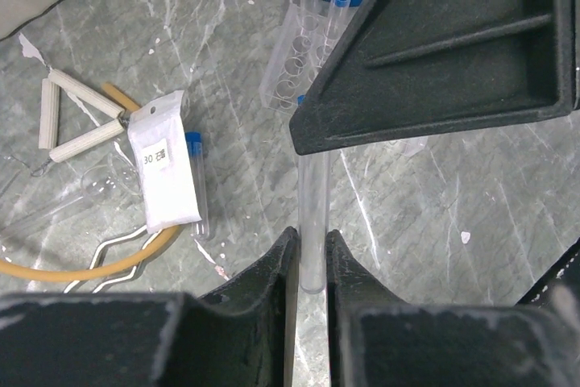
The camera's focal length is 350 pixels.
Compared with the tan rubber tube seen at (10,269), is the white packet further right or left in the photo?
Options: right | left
right

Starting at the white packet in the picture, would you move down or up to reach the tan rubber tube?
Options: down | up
down

